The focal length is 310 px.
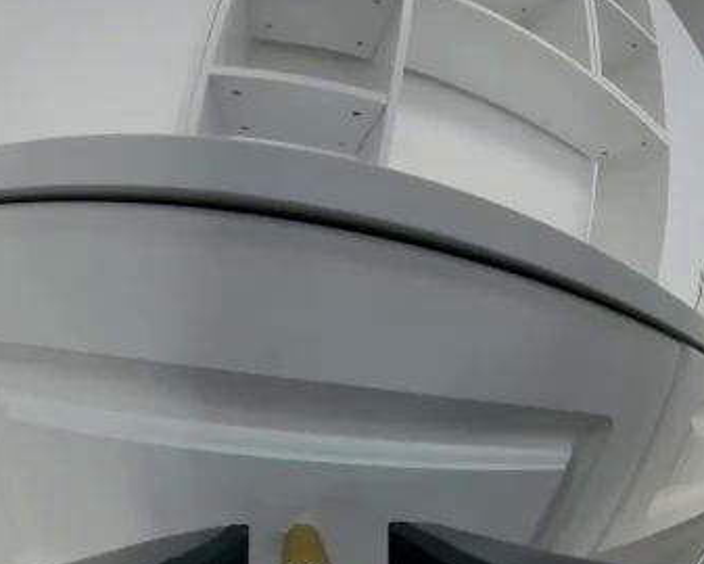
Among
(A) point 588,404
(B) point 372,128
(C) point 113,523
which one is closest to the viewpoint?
(C) point 113,523

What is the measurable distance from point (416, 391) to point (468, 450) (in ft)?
0.11

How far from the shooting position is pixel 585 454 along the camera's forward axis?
12.3 cm

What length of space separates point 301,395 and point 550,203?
0.93 m

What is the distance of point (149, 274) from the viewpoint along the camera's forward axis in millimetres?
78

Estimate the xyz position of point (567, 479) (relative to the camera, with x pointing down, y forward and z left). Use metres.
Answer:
(0.089, 0.119, -0.109)

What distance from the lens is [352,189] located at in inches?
3.43

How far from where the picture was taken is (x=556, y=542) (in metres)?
0.12

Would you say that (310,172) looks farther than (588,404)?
No

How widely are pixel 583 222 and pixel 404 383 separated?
1.00 meters

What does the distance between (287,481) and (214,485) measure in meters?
0.03

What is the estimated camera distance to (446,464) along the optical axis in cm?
9.8

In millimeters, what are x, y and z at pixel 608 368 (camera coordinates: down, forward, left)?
(30, 115, -113)

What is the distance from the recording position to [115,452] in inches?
3.03

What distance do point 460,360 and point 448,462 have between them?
0.126 ft

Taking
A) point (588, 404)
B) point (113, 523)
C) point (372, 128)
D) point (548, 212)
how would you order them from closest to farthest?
point (113, 523) < point (588, 404) < point (372, 128) < point (548, 212)

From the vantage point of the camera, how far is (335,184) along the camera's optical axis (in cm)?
8.6

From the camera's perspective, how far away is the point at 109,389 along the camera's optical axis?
0.08 meters

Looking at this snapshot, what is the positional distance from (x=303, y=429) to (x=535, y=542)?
0.493 feet

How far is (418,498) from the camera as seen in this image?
0.311 ft

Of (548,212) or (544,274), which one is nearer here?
(544,274)

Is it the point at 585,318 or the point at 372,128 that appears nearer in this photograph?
the point at 585,318

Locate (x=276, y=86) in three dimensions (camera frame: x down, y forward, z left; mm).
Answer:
(-287, 441, 101)
